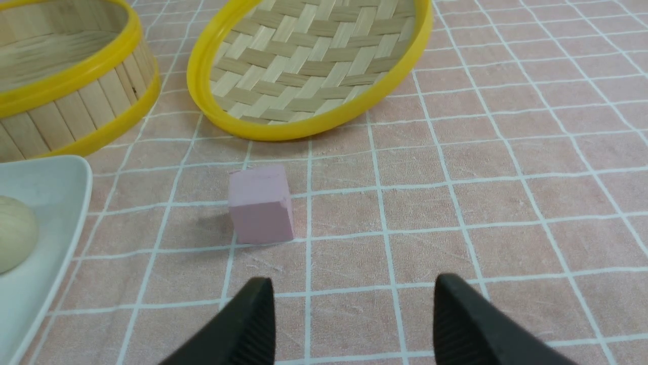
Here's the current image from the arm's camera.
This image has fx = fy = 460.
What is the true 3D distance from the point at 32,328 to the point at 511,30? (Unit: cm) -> about 48.1 cm
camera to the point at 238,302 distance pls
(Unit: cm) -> about 10.0 cm
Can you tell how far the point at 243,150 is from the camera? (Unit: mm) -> about 364 mm
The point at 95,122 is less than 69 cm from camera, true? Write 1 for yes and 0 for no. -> 1
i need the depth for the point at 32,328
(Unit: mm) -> about 230 mm
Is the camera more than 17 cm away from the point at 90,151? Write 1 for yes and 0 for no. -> 1
